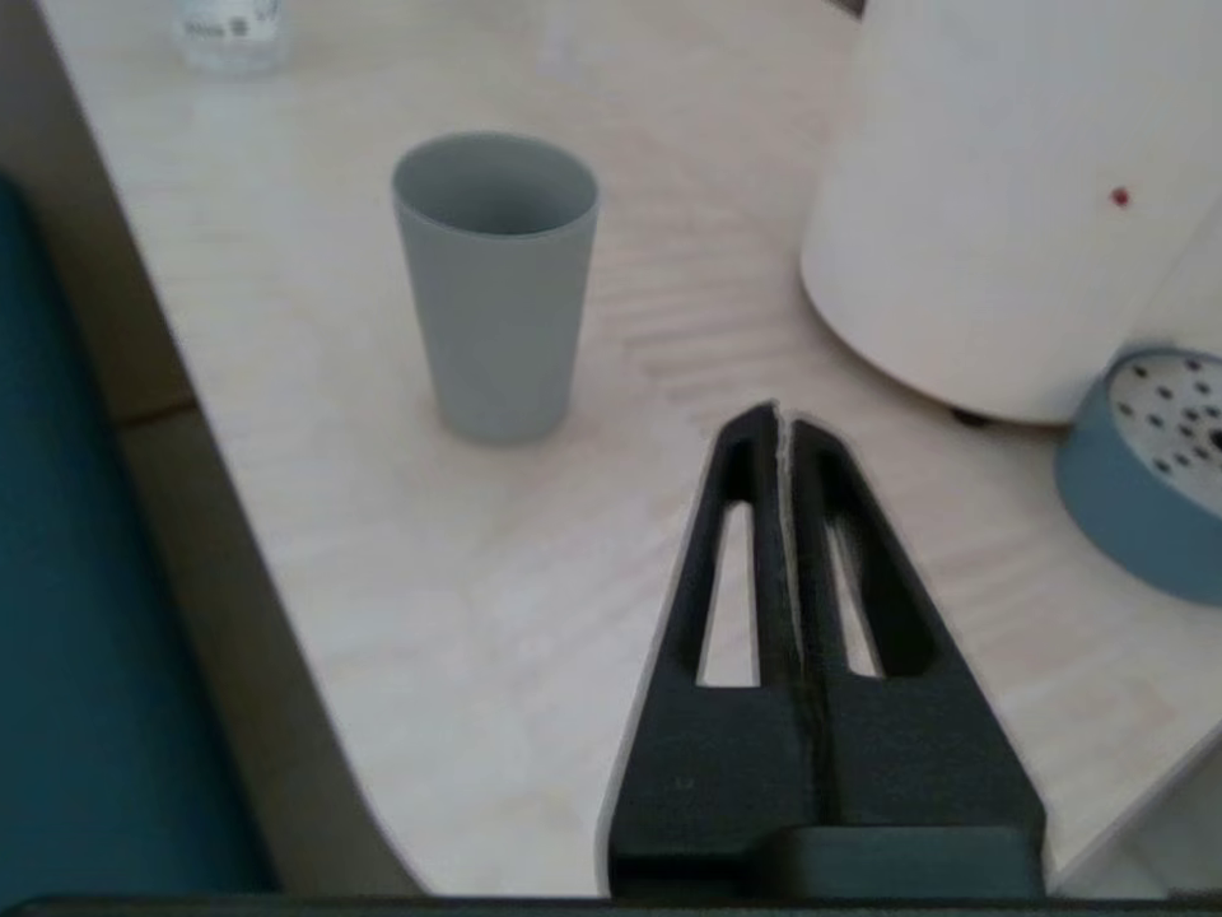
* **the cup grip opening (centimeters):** 6.7
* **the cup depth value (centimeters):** 31.1
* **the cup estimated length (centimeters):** 12.9
